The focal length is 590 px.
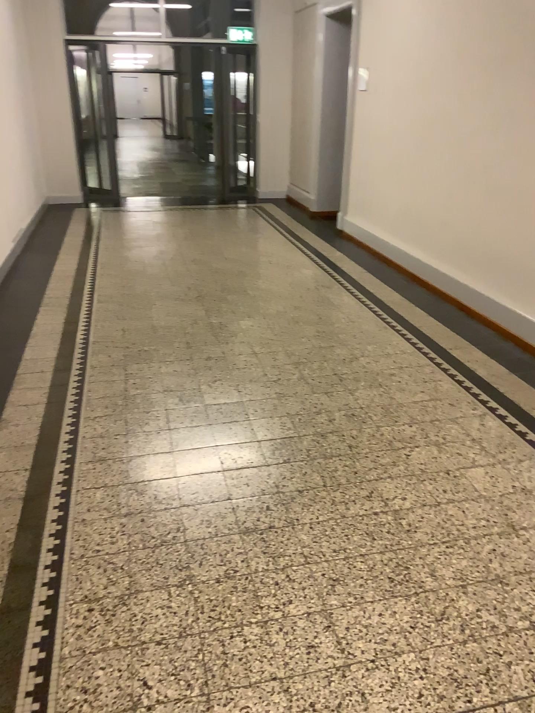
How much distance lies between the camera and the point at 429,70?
466 cm

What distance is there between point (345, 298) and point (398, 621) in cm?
311

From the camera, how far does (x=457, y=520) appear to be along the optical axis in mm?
2242

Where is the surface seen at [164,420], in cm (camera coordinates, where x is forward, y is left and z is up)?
(291, 50, -35)

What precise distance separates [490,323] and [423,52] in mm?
2306

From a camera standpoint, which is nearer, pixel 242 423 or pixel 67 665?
pixel 67 665

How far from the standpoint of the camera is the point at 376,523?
2225mm

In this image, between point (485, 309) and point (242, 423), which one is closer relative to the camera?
point (242, 423)

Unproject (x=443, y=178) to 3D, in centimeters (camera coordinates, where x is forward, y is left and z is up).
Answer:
(455, -136, 131)

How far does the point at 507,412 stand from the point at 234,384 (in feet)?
4.72

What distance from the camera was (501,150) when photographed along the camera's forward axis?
12.6ft

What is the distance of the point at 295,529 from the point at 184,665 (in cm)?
66

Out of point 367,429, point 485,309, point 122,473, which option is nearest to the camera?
point 122,473

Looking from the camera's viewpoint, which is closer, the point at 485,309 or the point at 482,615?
the point at 482,615

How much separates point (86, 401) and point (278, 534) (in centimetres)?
141

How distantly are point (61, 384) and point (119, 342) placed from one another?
0.62 meters

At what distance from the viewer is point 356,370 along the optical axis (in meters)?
3.47

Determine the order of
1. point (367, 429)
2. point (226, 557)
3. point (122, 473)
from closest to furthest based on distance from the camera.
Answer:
point (226, 557) < point (122, 473) < point (367, 429)

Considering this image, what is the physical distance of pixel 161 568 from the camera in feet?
6.57

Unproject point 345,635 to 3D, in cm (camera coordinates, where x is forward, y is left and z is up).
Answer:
(176, -24, -86)

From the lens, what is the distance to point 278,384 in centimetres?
329

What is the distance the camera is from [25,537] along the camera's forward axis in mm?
2117

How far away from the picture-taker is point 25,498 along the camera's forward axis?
2334 mm
